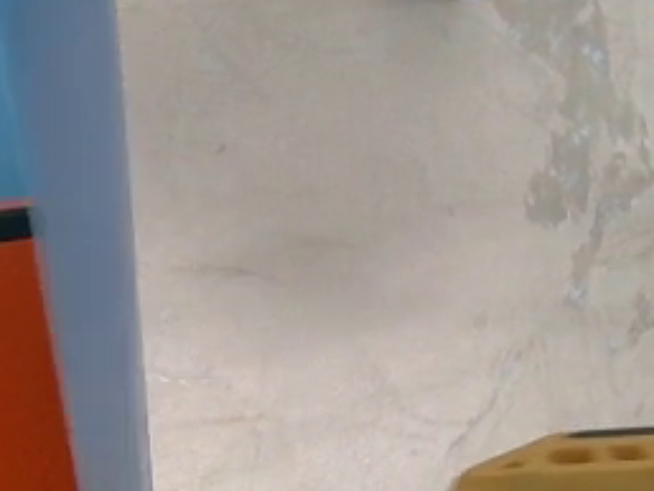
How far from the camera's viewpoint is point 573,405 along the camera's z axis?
1.552 ft

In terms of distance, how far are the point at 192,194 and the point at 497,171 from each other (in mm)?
170

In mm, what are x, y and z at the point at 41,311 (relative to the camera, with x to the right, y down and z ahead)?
(-45, 10, 154)

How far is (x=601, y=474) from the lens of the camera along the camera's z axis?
8.75 inches

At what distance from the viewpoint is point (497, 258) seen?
1.363 feet

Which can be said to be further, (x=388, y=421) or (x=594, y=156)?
(x=594, y=156)

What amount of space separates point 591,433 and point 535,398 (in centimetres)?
20.2

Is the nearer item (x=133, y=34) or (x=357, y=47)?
(x=133, y=34)

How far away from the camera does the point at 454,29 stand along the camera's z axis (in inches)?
15.28

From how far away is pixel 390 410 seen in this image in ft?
1.173

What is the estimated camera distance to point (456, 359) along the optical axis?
0.392 m

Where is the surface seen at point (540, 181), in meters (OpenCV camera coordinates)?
(0.087, -0.025, 0.443)

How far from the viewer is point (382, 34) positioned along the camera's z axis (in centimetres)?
35.3

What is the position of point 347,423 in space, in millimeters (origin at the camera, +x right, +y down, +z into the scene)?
(7, 60, 337)

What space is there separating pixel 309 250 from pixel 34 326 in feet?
0.571

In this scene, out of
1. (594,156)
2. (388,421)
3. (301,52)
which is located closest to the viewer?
(301,52)

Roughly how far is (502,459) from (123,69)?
5.33 inches

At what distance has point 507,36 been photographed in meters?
0.419

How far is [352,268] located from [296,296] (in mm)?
30

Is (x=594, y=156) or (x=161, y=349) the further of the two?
(x=594, y=156)

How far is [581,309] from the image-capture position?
0.478 meters

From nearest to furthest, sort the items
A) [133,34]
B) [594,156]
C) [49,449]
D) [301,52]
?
[49,449]
[133,34]
[301,52]
[594,156]
